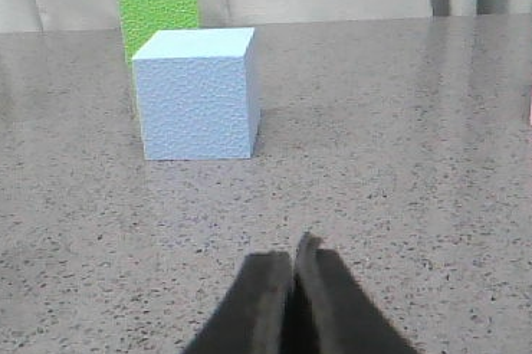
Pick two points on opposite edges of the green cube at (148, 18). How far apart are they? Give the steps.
Real size: about 6.0 cm
Endpoints: (120, 21), (198, 13)
Size in pixels = sqrt((198 - 120)^2 + (21 - 13)^2) = 78 px
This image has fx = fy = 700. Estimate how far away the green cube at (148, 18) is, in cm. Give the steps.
Depth = focal length * real size / size in pixels = 700 * 6.0 / 78 = 53.8 cm
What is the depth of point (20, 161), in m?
0.40
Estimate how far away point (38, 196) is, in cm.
36.1
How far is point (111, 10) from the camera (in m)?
0.69
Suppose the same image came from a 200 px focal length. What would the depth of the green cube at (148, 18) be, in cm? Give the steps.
Depth = focal length * real size / size in pixels = 200 * 6.0 / 78 = 15.4 cm
